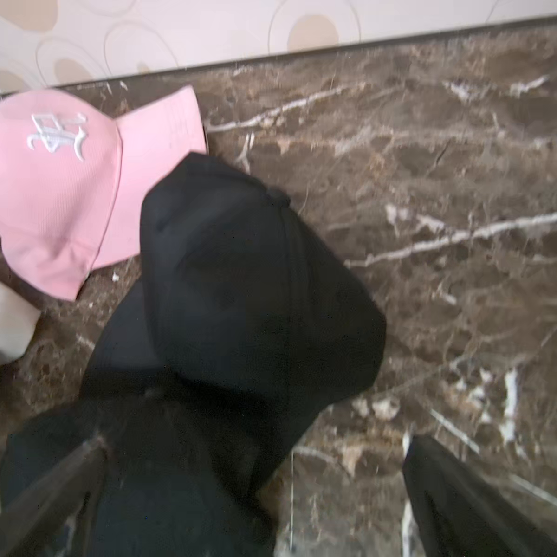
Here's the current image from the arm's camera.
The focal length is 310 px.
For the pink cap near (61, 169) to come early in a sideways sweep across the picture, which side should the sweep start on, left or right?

left

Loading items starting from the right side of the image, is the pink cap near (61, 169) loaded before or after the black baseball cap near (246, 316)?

after

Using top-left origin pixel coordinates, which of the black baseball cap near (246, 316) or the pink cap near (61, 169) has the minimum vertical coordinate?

the pink cap

